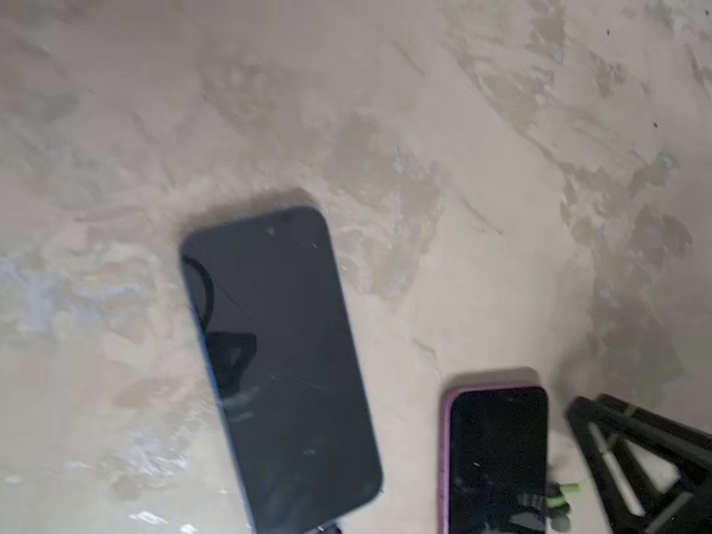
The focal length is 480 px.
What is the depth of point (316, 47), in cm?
23.7
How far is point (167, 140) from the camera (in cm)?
21.3
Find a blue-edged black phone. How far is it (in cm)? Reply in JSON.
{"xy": [260, 269], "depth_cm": 22.3}
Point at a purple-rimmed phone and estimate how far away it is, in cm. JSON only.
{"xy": [490, 416], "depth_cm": 27.5}
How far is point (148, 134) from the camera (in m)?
0.210
